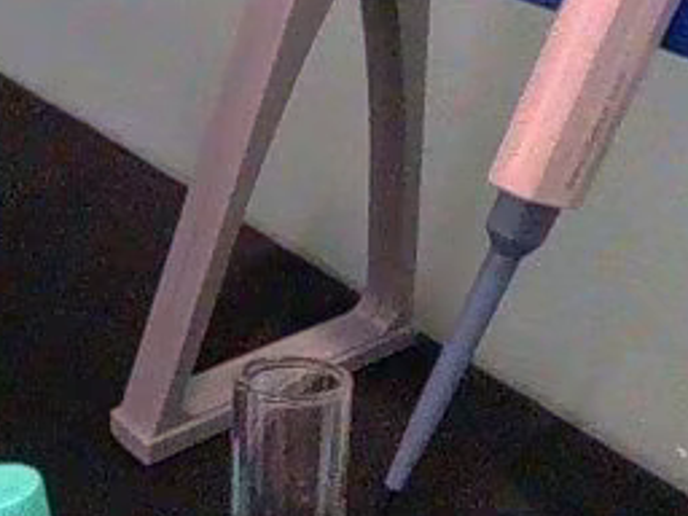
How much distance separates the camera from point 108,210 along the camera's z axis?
0.584 metres

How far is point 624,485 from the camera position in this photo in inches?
17.78

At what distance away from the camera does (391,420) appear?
462 millimetres

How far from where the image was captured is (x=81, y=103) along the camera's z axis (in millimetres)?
688

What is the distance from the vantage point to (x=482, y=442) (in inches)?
18.12

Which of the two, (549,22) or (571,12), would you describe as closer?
(571,12)

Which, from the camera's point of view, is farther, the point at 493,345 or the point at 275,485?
the point at 493,345

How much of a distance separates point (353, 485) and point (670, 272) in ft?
0.506

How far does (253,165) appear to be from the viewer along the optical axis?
374 mm

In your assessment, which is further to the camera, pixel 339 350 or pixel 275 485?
pixel 339 350

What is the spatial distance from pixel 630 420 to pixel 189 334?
20.2cm

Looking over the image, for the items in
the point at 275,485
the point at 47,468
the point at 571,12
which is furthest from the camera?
the point at 47,468

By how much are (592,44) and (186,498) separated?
22.9 cm

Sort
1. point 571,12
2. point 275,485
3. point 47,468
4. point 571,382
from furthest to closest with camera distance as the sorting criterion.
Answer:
point 571,382, point 47,468, point 571,12, point 275,485

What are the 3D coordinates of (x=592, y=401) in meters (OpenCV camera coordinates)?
(0.109, 0.064, 0.483)

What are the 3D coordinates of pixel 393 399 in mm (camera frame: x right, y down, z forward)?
(21, 63, 477)

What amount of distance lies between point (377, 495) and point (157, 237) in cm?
21.5

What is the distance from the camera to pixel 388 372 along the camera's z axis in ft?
1.619

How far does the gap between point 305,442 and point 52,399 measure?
0.324m

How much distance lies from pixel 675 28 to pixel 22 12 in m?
0.535

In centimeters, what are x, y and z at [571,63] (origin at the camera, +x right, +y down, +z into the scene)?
(5.6, -4.8, 26.9)

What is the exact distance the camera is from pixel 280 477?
0.446ft

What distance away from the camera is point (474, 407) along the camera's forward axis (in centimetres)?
48.1
